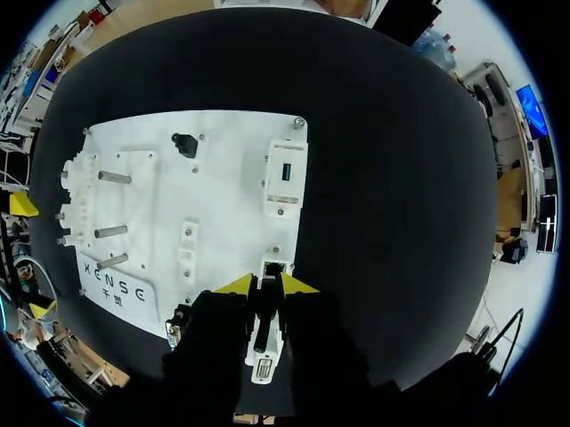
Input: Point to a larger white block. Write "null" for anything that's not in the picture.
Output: (x=285, y=173)
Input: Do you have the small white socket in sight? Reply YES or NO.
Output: YES
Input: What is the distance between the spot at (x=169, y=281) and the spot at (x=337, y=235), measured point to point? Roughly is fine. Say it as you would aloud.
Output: one hundred sixty-seven millimetres
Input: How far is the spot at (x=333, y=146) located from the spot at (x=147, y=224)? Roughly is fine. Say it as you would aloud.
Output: one hundred ninety-one millimetres
